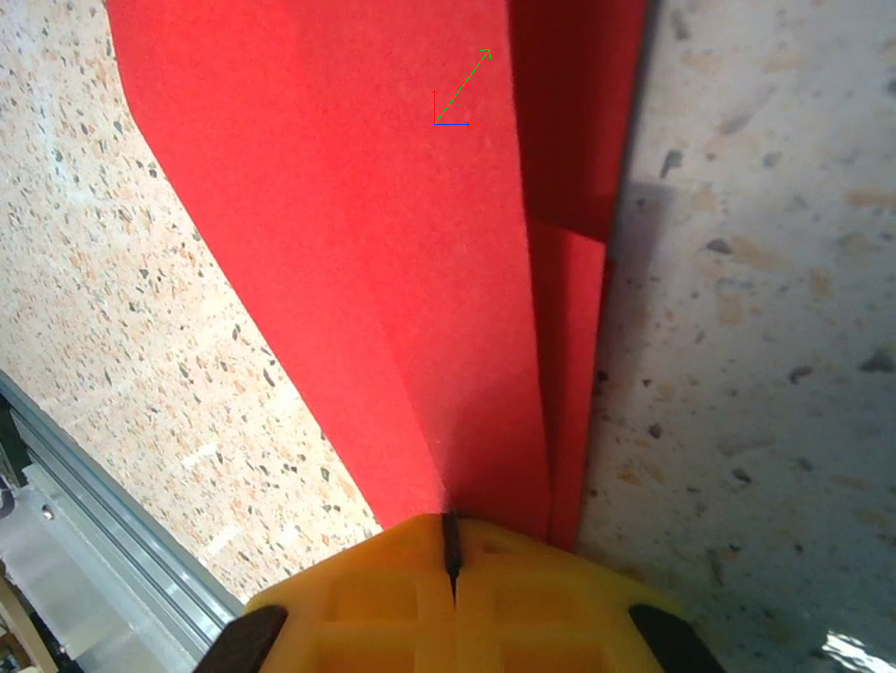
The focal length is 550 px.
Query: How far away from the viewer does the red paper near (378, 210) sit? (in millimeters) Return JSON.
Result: {"answer_mm": 70}
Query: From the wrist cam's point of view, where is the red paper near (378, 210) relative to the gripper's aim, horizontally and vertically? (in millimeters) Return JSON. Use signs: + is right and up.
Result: {"right_mm": -10, "up_mm": 56}
